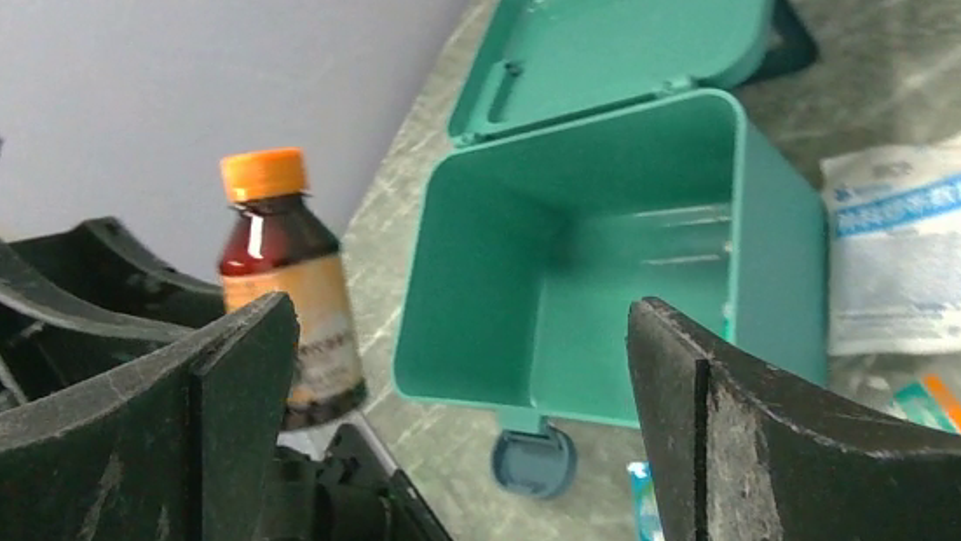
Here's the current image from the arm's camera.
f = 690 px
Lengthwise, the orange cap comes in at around 3 centimeters.
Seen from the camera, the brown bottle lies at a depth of 24 centimeters.
